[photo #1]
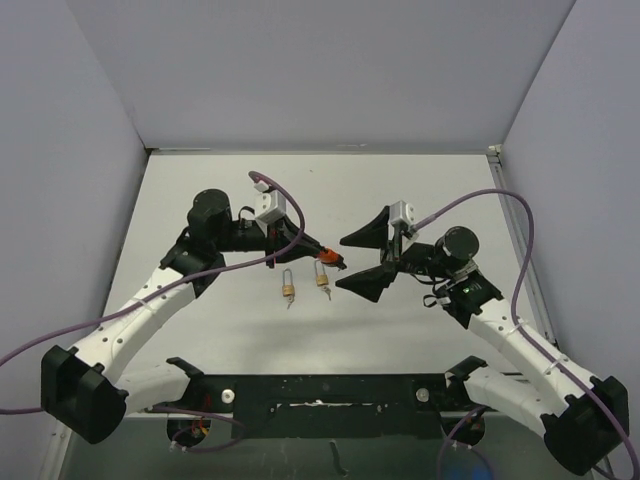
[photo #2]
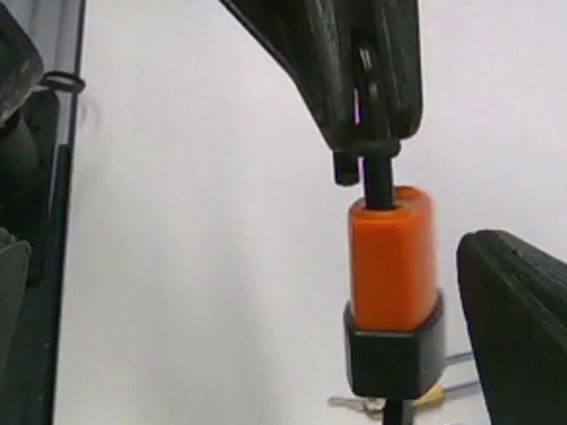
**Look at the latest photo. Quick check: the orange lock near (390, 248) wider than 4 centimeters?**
No.

